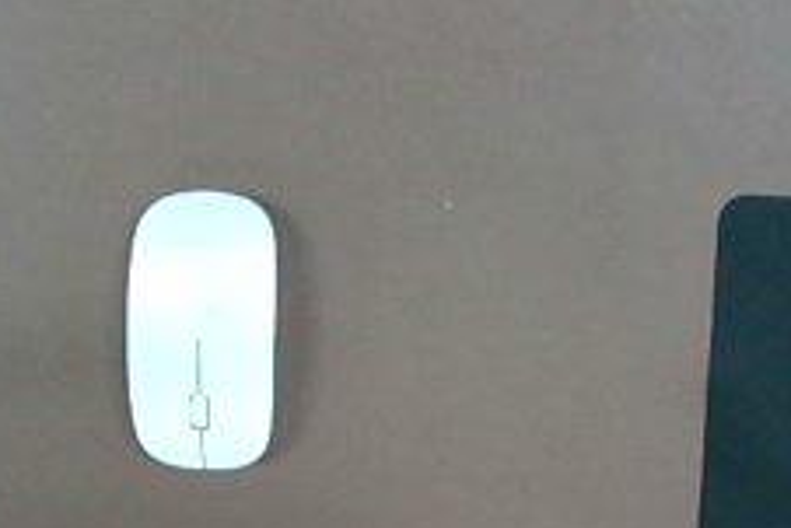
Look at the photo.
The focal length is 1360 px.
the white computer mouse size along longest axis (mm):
110
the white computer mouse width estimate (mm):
58
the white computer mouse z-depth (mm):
532
